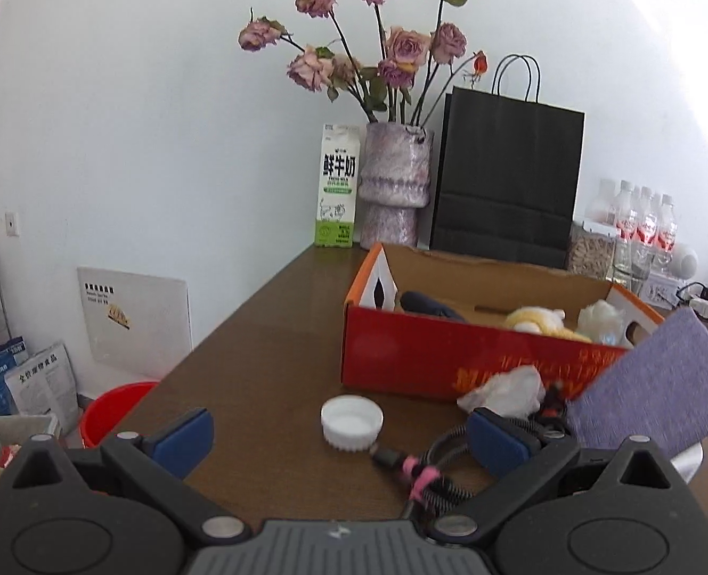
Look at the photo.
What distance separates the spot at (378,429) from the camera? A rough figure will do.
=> 0.24 meters
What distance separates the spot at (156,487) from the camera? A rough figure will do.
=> 0.07 meters
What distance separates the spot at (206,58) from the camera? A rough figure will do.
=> 0.77 meters
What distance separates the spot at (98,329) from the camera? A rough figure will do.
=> 1.06 meters
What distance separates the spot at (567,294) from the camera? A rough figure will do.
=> 0.47 meters
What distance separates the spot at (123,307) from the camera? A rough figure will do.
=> 1.01 meters
